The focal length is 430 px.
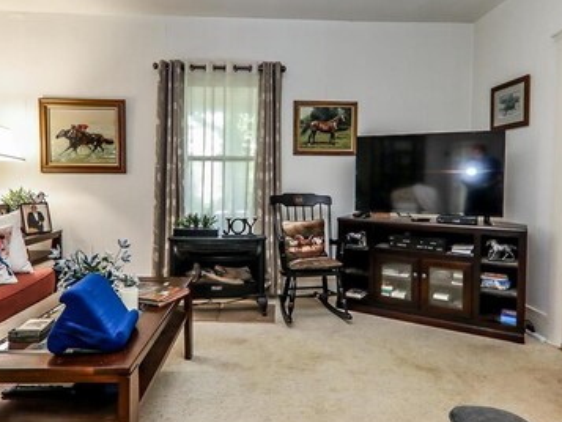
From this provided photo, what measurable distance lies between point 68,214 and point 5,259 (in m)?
1.41

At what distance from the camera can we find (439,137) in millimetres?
3523

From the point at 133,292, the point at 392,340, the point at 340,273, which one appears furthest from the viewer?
the point at 340,273

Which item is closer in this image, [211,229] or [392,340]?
[392,340]

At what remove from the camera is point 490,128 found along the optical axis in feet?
12.7

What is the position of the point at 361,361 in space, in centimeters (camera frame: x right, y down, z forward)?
(51, 95, 275)

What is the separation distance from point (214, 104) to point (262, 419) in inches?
114

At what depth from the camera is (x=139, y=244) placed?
415 centimetres

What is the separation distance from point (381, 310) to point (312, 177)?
4.69 feet

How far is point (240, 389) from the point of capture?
236 cm

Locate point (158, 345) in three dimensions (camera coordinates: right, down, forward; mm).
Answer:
(-639, 695, 2233)

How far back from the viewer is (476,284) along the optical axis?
3.27 m

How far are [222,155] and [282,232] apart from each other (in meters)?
1.00

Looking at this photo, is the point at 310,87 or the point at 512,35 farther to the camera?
the point at 310,87

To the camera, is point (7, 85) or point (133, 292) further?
point (7, 85)

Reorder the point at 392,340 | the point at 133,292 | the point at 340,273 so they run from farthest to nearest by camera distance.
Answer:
the point at 340,273
the point at 392,340
the point at 133,292

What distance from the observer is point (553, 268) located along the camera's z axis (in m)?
3.08

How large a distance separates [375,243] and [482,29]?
7.56 ft

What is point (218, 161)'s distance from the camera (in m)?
4.14

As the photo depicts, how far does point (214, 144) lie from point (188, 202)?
626mm

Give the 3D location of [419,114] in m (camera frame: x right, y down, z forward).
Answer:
(1.39, -0.98, 4.26)

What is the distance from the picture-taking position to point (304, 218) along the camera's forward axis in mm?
4188

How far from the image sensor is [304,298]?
13.7ft
